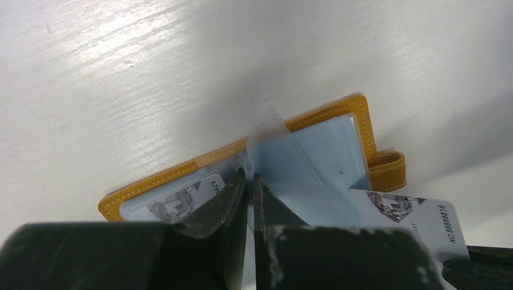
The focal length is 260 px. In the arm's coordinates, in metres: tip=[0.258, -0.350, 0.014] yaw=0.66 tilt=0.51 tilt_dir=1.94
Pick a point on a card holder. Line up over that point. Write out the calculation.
Card holder: pixel (385, 161)
Going straight down, the gripper lands at: (250, 171)
Error right in the picture: about 0.083 m
Error up in the picture: about 0.003 m
Picture right, in the arm's axes = (cos(yaw), sin(yaw)) = (cos(0.66), sin(0.66)) = (0.790, 0.613)
Picture up, in the arm's axes = (-sin(yaw), cos(yaw)) = (-0.613, 0.790)
Move = error right * picture right + error up * picture up = 0.083 * (0.790, 0.613) + 0.003 * (-0.613, 0.790) = (0.064, 0.053) m
Target = tip + move = (0.258, -0.350) + (0.064, 0.053) = (0.322, -0.297) m
Length of the move = sqrt(0.064^2 + 0.053^2) = 0.083 m
Lined up to begin with (within 0.02 m)? 0.083 >= 0.02, so no
